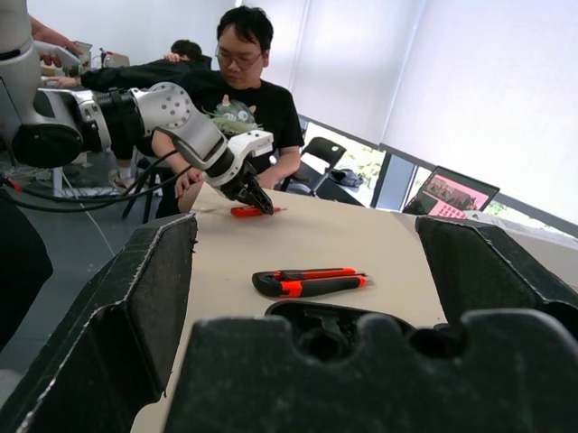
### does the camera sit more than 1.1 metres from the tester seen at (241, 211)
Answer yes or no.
no

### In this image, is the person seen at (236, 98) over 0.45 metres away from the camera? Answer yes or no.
yes

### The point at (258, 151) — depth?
0.535 metres or so.

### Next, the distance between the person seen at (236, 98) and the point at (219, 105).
Approximately 0.054 metres.

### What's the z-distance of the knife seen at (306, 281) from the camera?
I'd say 0.387 metres.

